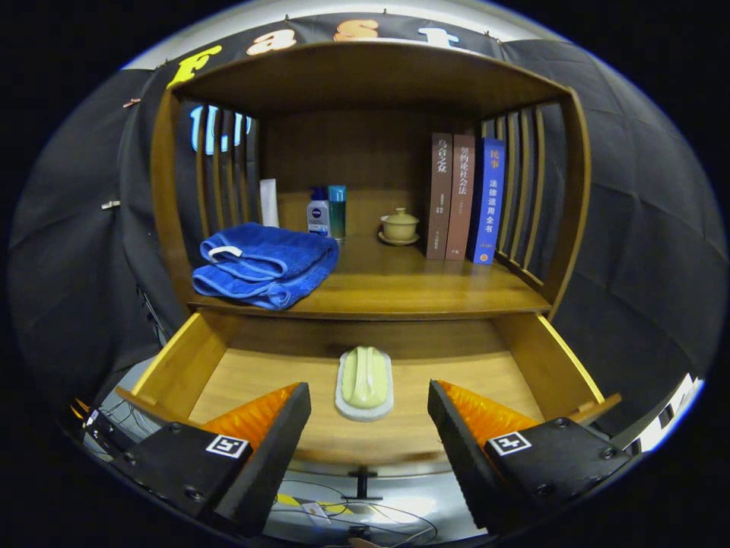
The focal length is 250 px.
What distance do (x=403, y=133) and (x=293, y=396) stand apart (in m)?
0.59

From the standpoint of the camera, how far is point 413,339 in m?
0.40

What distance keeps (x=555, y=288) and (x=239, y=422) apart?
375 millimetres

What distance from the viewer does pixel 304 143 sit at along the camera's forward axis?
49.8cm

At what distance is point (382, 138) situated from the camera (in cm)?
49.1

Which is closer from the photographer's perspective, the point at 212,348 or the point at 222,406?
the point at 222,406

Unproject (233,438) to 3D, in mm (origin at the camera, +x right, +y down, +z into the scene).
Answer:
(-50, 69, 63)

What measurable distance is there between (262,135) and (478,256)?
0.57m

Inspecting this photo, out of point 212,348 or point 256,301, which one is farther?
point 212,348

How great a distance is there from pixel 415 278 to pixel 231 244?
28.4cm

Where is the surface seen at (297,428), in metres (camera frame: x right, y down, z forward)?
(-0.036, 0.091, 0.103)

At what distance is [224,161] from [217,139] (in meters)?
0.06

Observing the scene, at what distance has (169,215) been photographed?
0.24 meters

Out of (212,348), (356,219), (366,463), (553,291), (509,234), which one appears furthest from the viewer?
(356,219)

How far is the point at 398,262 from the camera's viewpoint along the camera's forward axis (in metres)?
0.44

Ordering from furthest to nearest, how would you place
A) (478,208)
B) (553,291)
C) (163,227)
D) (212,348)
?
(478,208) > (212,348) > (553,291) > (163,227)

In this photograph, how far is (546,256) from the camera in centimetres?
77.4

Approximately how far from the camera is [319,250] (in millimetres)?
362

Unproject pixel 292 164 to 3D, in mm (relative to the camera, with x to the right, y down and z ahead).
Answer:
(-173, -299, 523)

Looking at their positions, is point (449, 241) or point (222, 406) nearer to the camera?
point (222, 406)

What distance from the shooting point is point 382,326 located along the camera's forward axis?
1.422ft

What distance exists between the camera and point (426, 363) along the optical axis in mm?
347

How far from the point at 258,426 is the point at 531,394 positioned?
35.9cm
